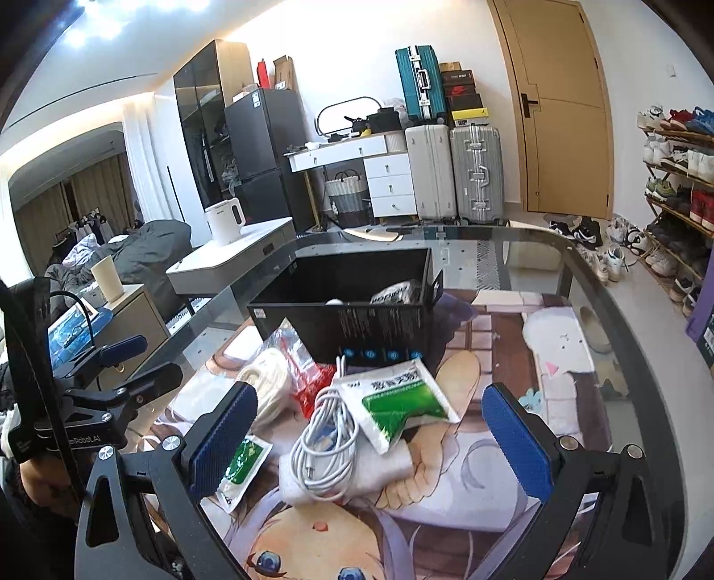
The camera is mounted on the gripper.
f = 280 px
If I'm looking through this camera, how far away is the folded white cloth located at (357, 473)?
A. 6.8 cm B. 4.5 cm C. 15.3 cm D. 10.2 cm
C
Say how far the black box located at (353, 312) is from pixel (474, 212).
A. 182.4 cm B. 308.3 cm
A
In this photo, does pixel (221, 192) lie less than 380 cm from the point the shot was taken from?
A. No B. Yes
B
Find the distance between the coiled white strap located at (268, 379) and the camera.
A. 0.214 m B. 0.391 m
A
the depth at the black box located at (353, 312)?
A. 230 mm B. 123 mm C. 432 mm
A
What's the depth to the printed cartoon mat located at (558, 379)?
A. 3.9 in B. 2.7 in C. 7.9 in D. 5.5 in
C
